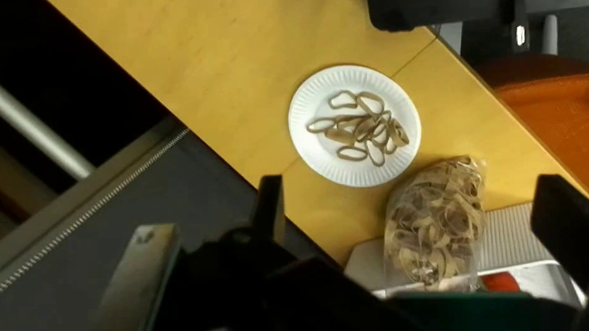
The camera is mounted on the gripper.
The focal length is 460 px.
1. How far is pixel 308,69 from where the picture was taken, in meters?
0.762
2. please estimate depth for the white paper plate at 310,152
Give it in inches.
32.9
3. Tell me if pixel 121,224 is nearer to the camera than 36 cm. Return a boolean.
False
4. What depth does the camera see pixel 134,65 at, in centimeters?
88.6
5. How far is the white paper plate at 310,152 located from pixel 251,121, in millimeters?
124
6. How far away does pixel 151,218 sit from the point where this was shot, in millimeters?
830
